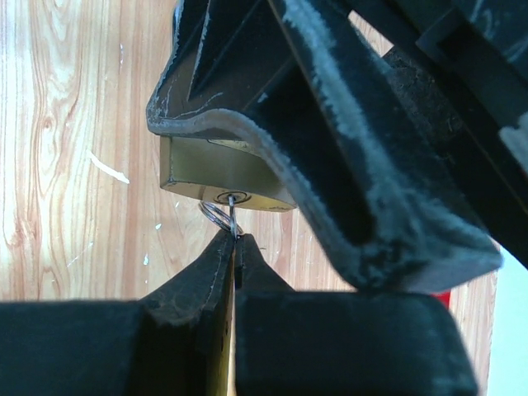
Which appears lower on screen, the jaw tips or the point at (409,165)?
the jaw tips
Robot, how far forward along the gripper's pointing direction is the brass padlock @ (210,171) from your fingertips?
around 10 millimeters
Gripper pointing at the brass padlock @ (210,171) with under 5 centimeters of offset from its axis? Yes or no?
yes
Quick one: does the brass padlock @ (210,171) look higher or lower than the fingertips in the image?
higher
